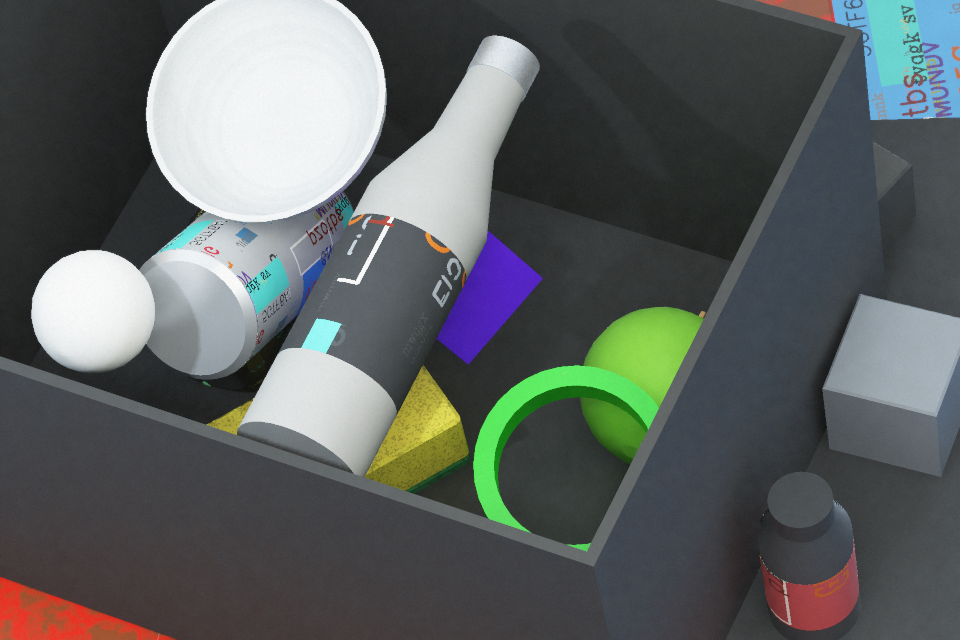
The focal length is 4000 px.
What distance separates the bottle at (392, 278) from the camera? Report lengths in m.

Roughly 1.79 m from the viewpoint.

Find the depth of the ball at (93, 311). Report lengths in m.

Depth: 1.82 m.

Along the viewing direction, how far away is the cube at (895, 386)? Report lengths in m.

Its depth is about 1.90 m.

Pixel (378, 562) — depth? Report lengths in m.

It's 1.77 m away.

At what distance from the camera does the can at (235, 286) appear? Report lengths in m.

Depth: 1.84 m.

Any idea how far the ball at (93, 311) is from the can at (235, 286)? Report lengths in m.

About 0.07 m.

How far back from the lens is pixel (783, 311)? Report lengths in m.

The depth is 1.83 m.

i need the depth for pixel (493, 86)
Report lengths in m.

Its depth is about 1.85 m.

